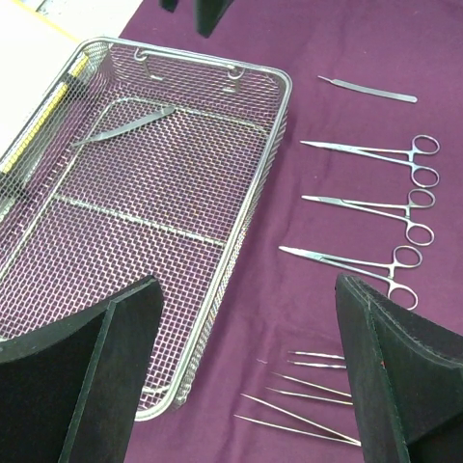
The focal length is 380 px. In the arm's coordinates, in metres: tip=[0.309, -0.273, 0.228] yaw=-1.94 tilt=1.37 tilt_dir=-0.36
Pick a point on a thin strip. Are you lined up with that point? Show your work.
Thin strip: pixel (255, 399)
Where the gripper would land, going straight down: (267, 368)
Offset right in the picture ≈ -0.011 m
Offset up in the picture ≈ -0.026 m
Picture right, in the arm's axes = (cos(yaw), sin(yaw)) = (cos(-1.94), sin(-1.94)) = (-0.361, -0.933)
Picture up, in the arm's axes = (-sin(yaw), cos(yaw)) = (0.933, -0.361)
Move = offset right * picture right + offset up * picture up = -0.011 * (-0.361, -0.933) + (-0.026) * (0.933, -0.361) = (-0.020, 0.020) m
New position = tip + move = (0.309, -0.273) + (-0.020, 0.020) = (0.289, -0.253) m
Distance to move = sqrt((-0.020)^2 + 0.020^2) = 0.028 m
Lined up (within 0.02 m)? 0.028 >= 0.02, so no
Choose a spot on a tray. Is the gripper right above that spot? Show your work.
Tray: pixel (66, 224)
Where the gripper would land, going straight down: (267, 368)
Offset right in the picture ≈ -0.212 m
Offset up in the picture ≈ 0.148 m
Picture right, in the arm's axes = (cos(yaw), sin(yaw)) = (cos(-1.94), sin(-1.94)) = (-0.361, -0.933)
Picture up, in the arm's axes = (-sin(yaw), cos(yaw)) = (0.933, -0.361)
Move = offset right * picture right + offset up * picture up = -0.212 * (-0.361, -0.933) + 0.148 * (0.933, -0.361) = (0.215, 0.144) m
New position = tip + move = (0.309, -0.273) + (0.215, 0.144) = (0.524, -0.129) m
Distance to move = sqrt(0.215^2 + 0.144^2) = 0.259 m
Lined up (within 0.02 m)? 0.259 >= 0.02, so no
